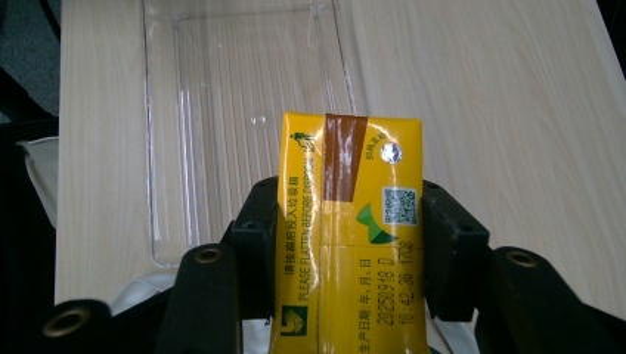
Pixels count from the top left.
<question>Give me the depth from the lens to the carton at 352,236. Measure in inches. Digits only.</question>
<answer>3.1</answer>
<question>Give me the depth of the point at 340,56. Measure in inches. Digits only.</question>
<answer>13.4</answer>
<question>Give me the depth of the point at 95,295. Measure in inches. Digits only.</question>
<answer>10.8</answer>
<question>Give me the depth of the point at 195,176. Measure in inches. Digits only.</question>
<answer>11.9</answer>
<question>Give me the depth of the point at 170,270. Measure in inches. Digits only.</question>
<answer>11.1</answer>
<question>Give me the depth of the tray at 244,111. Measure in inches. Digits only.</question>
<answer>12.6</answer>
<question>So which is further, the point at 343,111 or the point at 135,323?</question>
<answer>point at 343,111</answer>
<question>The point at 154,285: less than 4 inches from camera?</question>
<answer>no</answer>
